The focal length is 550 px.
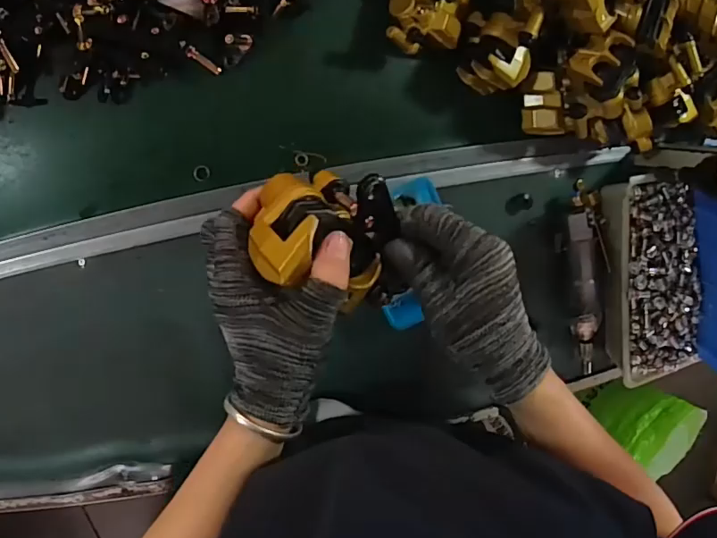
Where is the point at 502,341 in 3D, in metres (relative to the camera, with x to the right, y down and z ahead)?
(0.087, 0.043, 0.322)

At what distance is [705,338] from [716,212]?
6.62 inches

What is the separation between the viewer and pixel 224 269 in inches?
12.33

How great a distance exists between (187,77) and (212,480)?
1.198 feet

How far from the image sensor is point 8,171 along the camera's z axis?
1.515ft

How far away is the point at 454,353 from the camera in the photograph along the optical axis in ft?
1.10

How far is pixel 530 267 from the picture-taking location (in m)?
0.62

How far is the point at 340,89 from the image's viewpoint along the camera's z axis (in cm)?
53.4

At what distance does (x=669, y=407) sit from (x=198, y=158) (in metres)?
0.84

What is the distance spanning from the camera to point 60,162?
0.48m

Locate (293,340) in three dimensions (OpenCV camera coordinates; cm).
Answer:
(-3.6, 4.0, 30.5)

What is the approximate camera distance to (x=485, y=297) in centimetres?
31.9

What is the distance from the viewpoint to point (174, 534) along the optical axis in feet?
1.05

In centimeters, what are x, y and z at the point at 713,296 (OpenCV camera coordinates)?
(40.7, 2.6, 52.9)

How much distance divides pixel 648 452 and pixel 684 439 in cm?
8.3

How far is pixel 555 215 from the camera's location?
1.974 ft
